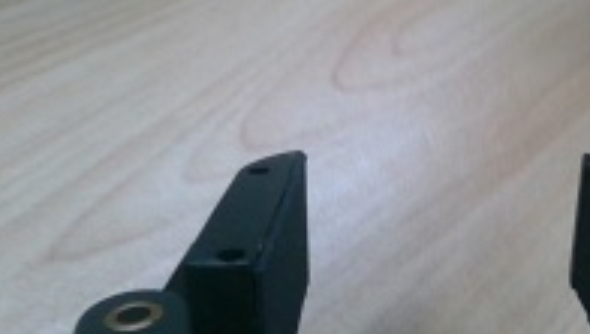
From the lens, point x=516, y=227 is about 6 in away.
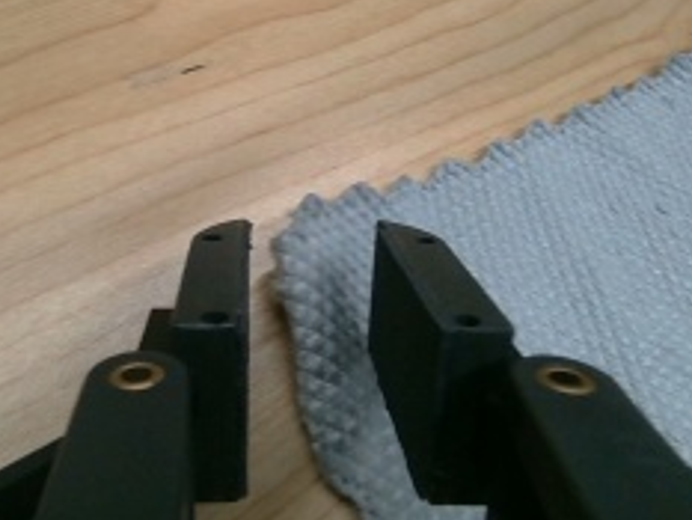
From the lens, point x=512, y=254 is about 5 in away.
